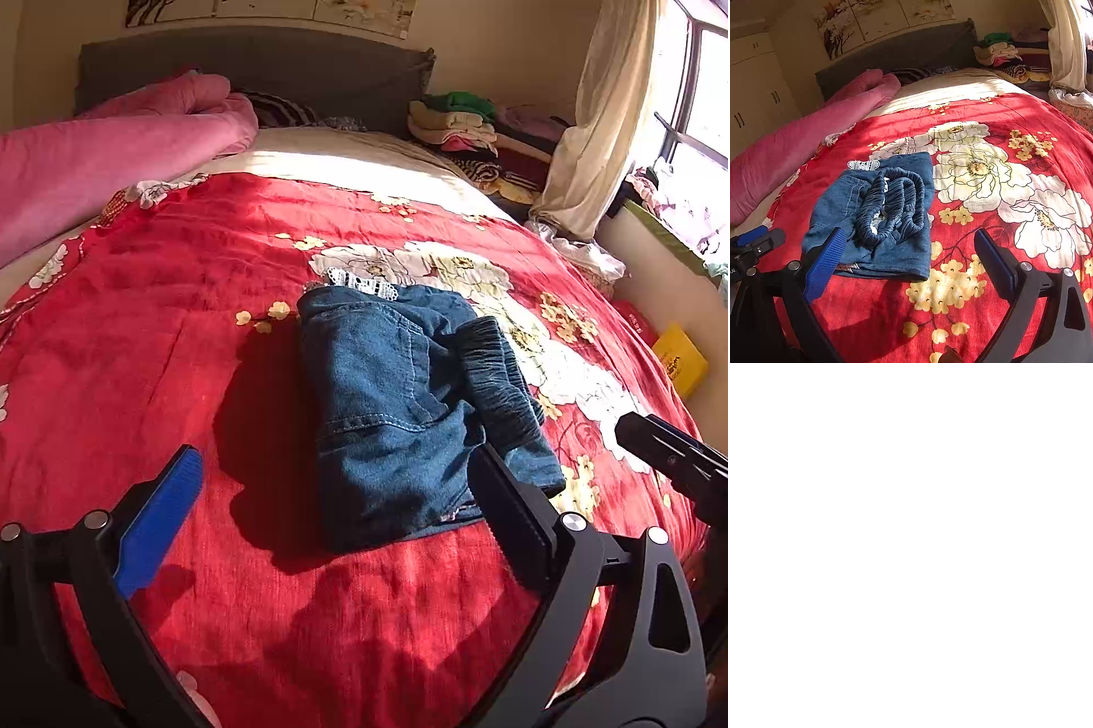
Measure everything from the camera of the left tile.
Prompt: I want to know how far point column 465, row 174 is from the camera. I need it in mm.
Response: It's about 1439 mm away.

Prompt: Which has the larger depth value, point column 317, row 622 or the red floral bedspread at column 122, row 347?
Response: the red floral bedspread at column 122, row 347

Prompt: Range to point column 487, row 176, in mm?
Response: About 1431 mm from the camera.

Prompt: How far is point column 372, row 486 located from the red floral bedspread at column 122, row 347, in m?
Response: About 0.221 m, straight-line.

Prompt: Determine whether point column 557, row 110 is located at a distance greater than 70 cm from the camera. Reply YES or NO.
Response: YES

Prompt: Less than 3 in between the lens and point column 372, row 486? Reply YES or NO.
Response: NO

